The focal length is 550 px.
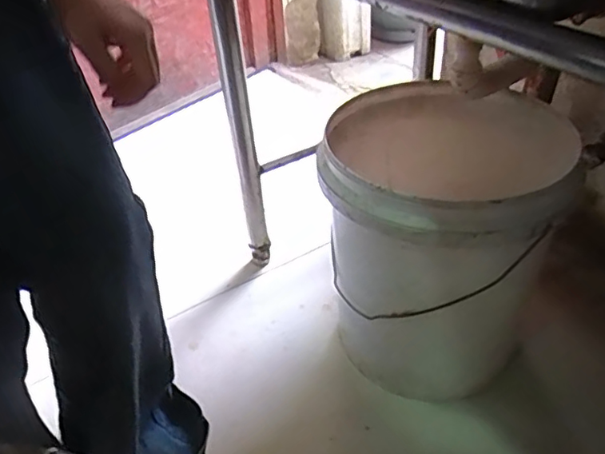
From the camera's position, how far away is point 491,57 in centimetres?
93.2

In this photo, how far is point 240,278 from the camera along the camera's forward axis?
105.1cm

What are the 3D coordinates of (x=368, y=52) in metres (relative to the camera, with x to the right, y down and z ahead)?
(0.224, -0.595, 1.891)

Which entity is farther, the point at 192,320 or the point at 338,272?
the point at 192,320

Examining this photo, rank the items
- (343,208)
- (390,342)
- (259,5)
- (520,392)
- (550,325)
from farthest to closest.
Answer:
1. (259,5)
2. (550,325)
3. (520,392)
4. (390,342)
5. (343,208)

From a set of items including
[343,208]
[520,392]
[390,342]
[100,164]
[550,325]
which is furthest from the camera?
[550,325]

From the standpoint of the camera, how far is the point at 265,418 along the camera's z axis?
2.686 feet

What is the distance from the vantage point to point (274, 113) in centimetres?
170.1

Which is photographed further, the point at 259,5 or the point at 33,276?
the point at 259,5

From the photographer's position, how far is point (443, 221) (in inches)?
22.97

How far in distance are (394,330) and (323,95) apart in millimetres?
1067

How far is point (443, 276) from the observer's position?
627 millimetres

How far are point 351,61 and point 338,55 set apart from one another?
0.052 meters

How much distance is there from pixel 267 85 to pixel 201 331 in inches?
38.55

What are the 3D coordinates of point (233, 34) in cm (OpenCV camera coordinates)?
(-9.8, -27.5, 79.4)

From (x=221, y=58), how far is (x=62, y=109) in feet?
1.373

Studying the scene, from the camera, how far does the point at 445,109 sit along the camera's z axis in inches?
31.05

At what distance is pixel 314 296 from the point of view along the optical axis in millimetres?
966

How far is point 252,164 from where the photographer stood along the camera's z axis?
927 mm

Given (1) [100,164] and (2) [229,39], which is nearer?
(1) [100,164]

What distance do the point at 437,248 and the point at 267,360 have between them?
0.393m

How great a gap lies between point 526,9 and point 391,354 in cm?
48.3

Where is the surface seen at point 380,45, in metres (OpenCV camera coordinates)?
(0.269, -0.622, 1.905)
